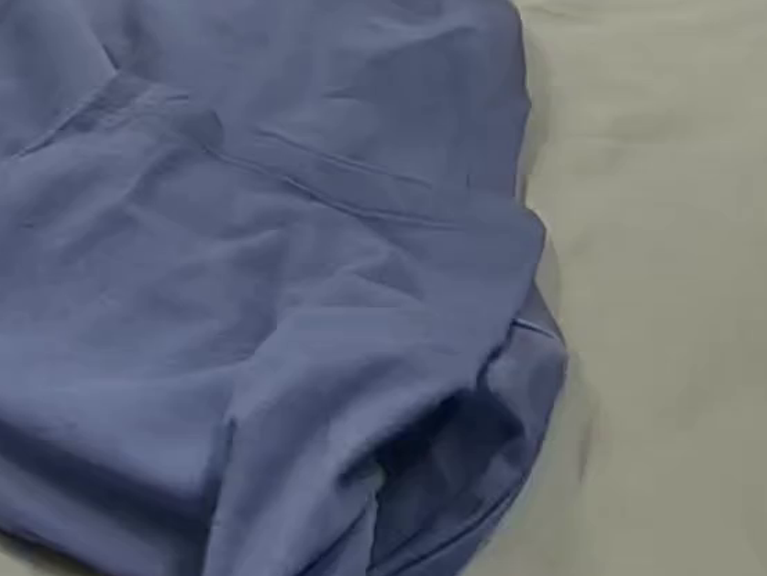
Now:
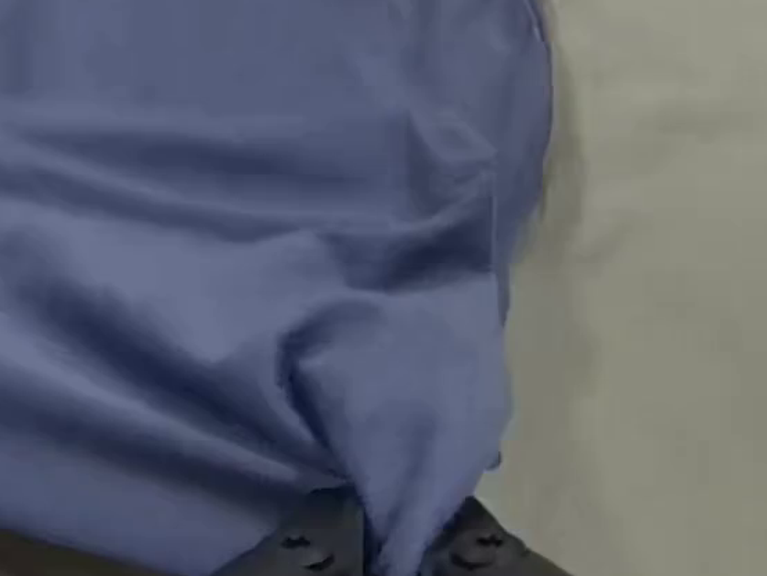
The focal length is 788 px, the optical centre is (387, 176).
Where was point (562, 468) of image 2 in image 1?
[592, 420]
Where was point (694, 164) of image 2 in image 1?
[650, 163]
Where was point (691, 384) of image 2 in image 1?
[688, 338]
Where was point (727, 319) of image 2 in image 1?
[707, 282]
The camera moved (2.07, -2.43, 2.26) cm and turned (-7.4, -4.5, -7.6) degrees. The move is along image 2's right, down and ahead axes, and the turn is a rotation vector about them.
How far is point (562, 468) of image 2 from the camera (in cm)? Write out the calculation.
Same point in image 1: (592, 420)
Lens distortion: too large to triangulate
Depth by eye ≈ 18.4 cm
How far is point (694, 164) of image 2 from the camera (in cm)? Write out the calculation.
Same point in image 1: (650, 163)
Lens distortion: too large to triangulate
Depth by eye ≈ 28.0 cm
